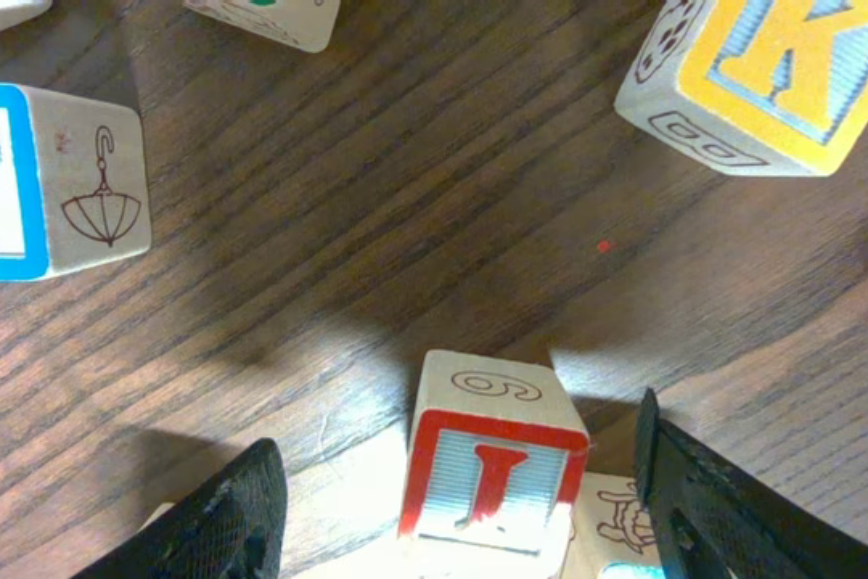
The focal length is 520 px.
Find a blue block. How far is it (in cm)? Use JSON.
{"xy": [5, 179], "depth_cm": 8.0}
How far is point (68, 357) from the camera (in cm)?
11.8
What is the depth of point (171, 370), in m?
0.12
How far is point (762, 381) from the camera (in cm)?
12.1
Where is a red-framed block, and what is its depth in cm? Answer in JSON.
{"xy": [487, 468], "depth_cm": 9.1}
